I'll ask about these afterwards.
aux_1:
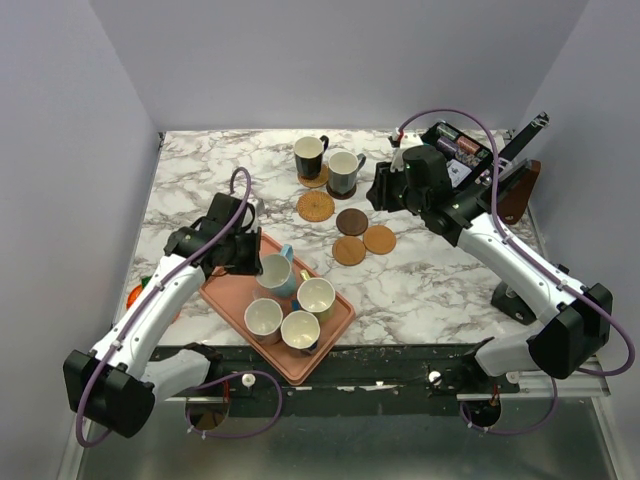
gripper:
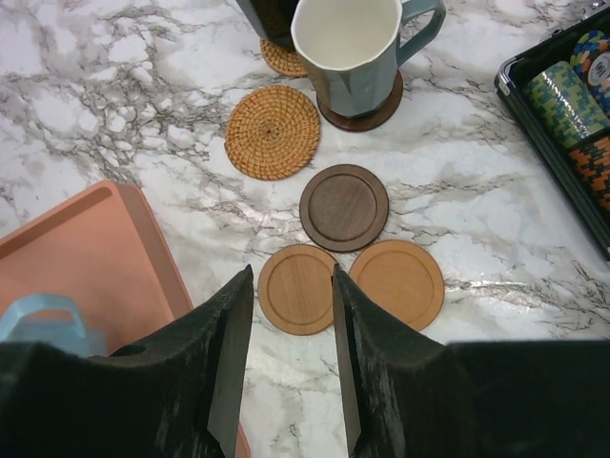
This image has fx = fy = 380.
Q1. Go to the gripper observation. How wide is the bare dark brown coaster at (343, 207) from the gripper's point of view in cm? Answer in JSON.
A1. {"answer_cm": 9}

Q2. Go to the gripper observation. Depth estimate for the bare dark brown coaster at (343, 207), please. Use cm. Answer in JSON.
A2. {"answer_cm": 38}

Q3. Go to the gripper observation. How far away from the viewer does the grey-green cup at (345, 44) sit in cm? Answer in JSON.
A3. {"answer_cm": 31}

